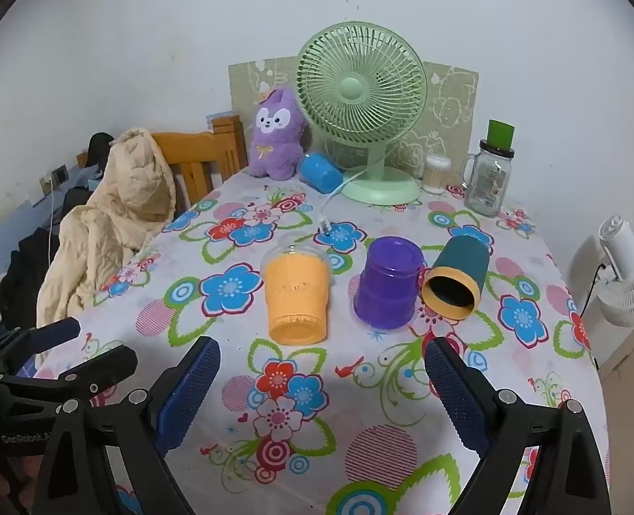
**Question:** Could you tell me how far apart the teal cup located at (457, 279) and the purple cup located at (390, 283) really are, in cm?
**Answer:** Approximately 8 cm.

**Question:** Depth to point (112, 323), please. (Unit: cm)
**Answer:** The depth is 27 cm.

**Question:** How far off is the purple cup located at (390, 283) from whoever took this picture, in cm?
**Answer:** About 23 cm.

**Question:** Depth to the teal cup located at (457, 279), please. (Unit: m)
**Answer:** It's about 0.24 m away.

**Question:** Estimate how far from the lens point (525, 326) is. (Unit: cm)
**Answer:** Somewhere near 25 cm.

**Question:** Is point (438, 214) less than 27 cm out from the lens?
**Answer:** no

